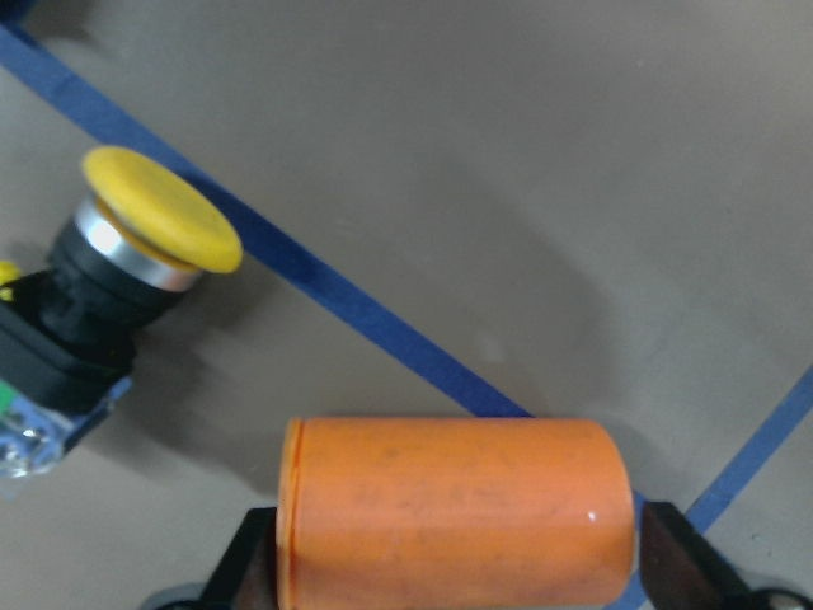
### Gripper needs to face the yellow button at pixel 147,197. What's the shift across and up/down?
Move 6.8 cm left and 8.4 cm up to align with the yellow button at pixel 147,197.

### Determine if the smooth orange plastic cylinder at pixel 404,514 is positioned left of the end effector. Answer yes or no.
yes

### In the wrist-mounted camera's picture, how far above or below the tool's aim does the smooth orange plastic cylinder at pixel 404,514 appear?
You need 1.5 cm up.

